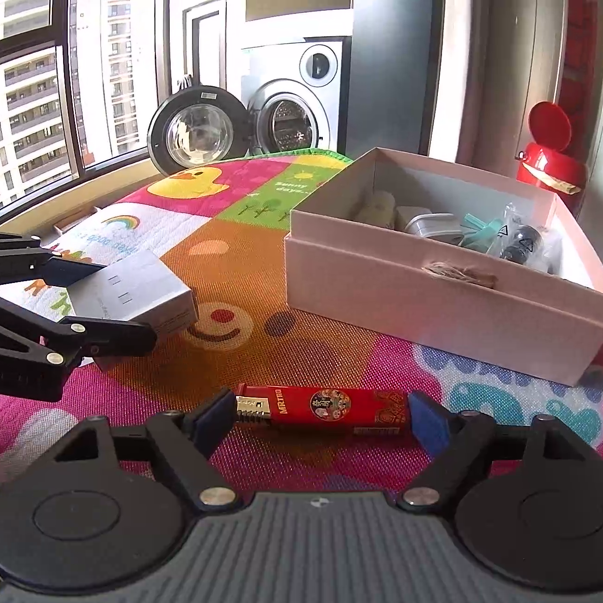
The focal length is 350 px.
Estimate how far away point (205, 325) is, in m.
0.212
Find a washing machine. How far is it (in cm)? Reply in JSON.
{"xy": [291, 105], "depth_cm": 137.6}
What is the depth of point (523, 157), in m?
0.899
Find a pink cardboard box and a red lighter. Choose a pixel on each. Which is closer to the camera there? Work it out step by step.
Pink cardboard box: at (543, 325), depth ≈ 16.0 cm
Red lighter: at (357, 411), depth ≈ 13.6 cm
Depths: 13.6 < 16.0
Closer to the camera: red lighter
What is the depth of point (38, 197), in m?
1.412
